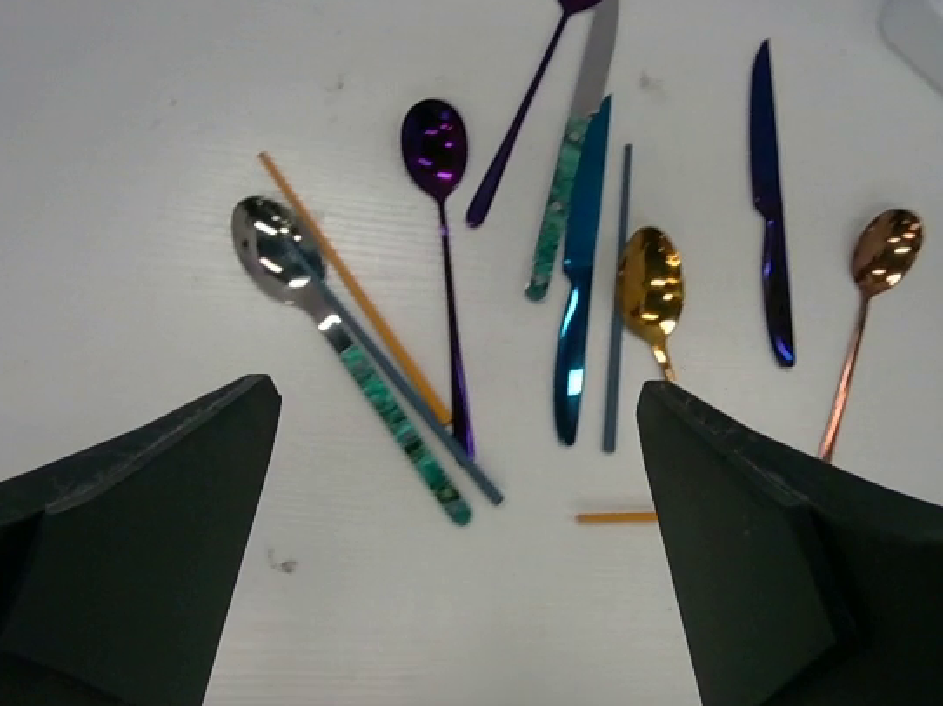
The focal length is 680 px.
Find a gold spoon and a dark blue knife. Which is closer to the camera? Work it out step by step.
Gold spoon: at (649, 279), depth ~ 38.0 cm
Dark blue knife: at (769, 200), depth ~ 42.2 cm
Comparison: 38.0 < 42.2
Closer: gold spoon
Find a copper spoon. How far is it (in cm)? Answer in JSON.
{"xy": [884, 253], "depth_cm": 40.6}
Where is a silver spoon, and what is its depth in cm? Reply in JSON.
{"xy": [277, 247], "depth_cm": 35.8}
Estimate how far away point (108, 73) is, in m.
0.384
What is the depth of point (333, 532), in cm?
36.2
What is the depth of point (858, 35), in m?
0.453
